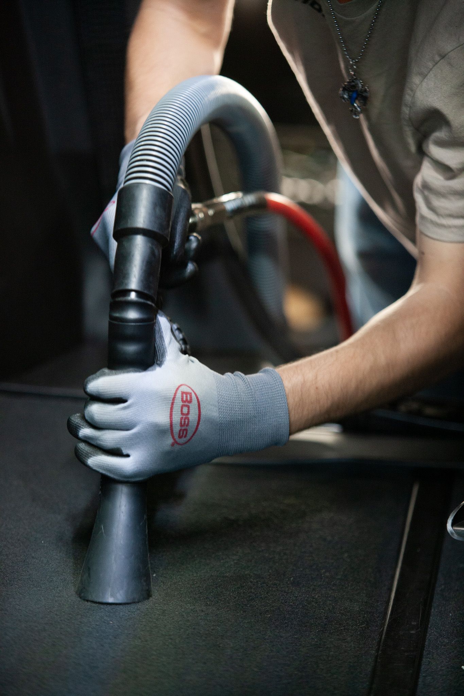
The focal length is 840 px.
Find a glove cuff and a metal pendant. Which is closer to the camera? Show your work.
Glove cuff: pixel (252, 412), depth ≈ 65.2 cm
Metal pendant: pixel (355, 94), depth ≈ 74.3 cm
Depths: 65.2 < 74.3
Closer to the camera: glove cuff
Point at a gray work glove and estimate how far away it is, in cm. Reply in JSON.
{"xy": [174, 414], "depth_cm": 61.3}
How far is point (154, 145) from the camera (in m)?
0.627
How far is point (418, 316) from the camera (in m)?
0.711
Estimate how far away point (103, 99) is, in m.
0.944
